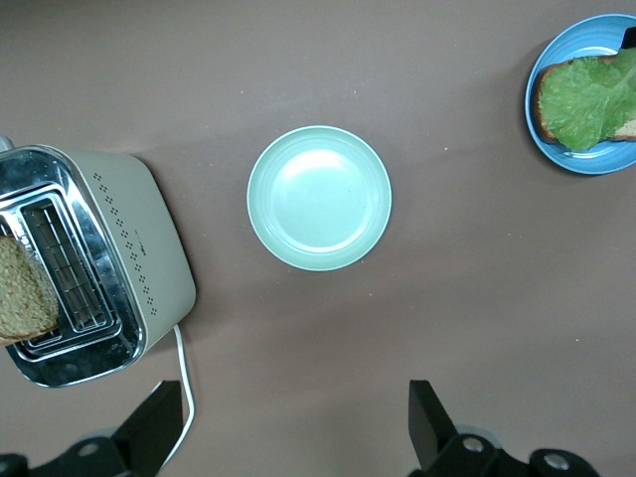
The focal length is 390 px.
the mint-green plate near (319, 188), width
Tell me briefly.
The real width of the mint-green plate near (319, 188) is roughly 198 mm.
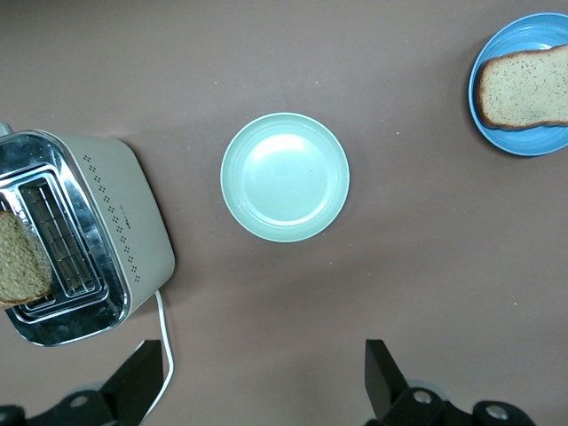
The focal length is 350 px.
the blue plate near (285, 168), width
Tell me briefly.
The real width of the blue plate near (285, 168) is roughly 197 mm.
